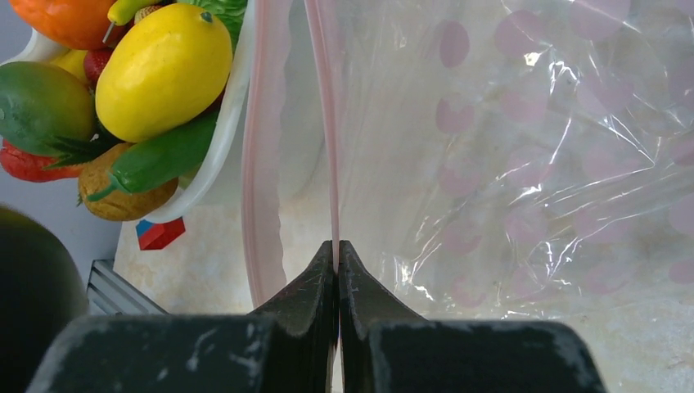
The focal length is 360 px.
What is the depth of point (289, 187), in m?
0.38
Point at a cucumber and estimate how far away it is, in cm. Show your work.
Pixel: (159, 159)
Opposite edges: (146, 141), (165, 182)
Size in the image = sqrt((165 - 146)**2 + (182 - 141)**2) = 45 px
True size ~ 2.9 cm
Depth = focal length * true size / size in the image = 360 * 2.9 / 45 = 23.2 cm
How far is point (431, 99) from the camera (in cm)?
31.6
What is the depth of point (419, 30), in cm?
32.7
